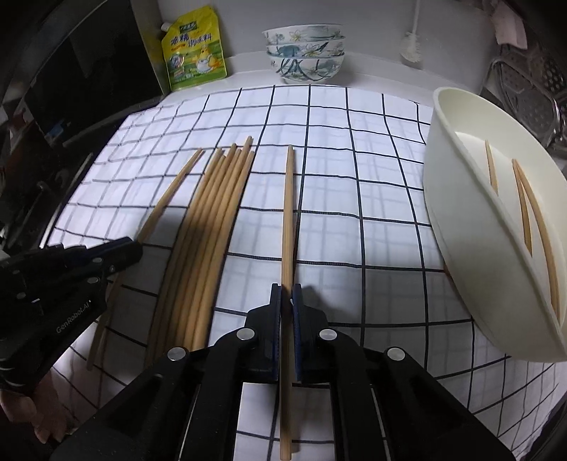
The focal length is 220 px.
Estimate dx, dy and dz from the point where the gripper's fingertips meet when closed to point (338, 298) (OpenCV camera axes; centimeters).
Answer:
(3.3, -0.1, 0.2)

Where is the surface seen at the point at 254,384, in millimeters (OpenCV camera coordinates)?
(-17, 84, 108)

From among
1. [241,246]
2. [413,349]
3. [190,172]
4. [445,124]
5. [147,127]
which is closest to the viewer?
[445,124]

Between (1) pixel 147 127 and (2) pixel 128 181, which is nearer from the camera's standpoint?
(2) pixel 128 181

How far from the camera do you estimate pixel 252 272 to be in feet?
0.467

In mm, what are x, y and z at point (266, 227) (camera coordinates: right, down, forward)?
(-13, -11, 158)

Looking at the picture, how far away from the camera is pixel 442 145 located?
102 mm

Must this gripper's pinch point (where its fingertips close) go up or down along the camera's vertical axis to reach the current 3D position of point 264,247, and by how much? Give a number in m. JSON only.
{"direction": "up", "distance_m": 0.033}

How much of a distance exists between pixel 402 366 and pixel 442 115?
0.142 metres

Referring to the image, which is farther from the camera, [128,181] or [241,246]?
[128,181]

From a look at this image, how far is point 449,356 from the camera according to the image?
0.103 meters

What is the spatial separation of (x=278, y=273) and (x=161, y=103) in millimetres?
409

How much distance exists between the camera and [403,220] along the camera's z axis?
0.154 meters

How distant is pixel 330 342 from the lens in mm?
72

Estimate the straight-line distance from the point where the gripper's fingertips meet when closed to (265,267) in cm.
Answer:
2.8

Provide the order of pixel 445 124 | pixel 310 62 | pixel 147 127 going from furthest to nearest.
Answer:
pixel 147 127 > pixel 310 62 > pixel 445 124

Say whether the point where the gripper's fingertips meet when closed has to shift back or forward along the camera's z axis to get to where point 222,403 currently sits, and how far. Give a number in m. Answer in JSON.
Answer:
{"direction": "back", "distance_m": 0.085}

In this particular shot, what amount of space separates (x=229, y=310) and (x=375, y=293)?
0.095m

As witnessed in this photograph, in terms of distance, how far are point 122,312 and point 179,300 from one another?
0.059 metres

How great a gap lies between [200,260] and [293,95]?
0.229 m

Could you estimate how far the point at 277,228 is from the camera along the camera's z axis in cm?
15.7

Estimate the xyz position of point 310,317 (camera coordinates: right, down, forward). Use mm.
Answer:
(11, 33, 91)

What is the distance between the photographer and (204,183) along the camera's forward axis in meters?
0.181

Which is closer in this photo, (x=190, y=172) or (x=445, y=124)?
(x=445, y=124)

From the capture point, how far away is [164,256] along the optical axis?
152mm

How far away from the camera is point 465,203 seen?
88 mm

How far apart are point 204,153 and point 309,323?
0.650ft
